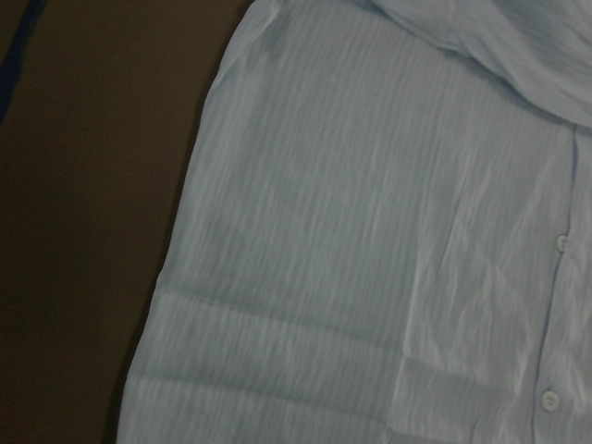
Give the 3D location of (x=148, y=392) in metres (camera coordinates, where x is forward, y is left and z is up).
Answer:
(0.219, 0.075, -0.086)

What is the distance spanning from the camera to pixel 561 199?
31.5 cm

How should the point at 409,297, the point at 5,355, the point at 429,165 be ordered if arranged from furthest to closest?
the point at 429,165 → the point at 409,297 → the point at 5,355

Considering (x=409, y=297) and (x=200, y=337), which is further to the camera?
(x=409, y=297)

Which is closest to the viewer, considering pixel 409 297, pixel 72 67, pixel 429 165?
pixel 72 67

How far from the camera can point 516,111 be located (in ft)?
1.03

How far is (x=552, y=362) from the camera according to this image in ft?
0.95

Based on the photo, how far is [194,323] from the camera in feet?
0.75

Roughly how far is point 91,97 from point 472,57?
253 millimetres

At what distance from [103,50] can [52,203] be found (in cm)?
8.7

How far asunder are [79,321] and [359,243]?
158 millimetres

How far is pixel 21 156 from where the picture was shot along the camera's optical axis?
0.21 metres

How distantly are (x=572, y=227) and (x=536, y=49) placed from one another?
13.5cm

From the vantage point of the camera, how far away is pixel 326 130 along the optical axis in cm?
26.6

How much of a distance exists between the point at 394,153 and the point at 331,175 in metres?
0.05

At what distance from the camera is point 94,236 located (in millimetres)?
220

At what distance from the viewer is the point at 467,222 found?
0.29 metres

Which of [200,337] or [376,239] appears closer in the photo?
[200,337]

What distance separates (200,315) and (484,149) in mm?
220

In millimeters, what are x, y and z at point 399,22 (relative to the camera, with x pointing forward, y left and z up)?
(292, -70, 137)

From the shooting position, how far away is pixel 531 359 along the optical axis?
0.928 ft

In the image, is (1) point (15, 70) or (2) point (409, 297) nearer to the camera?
(1) point (15, 70)

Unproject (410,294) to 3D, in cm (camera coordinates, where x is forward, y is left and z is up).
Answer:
(26.4, -7.0, -4.3)
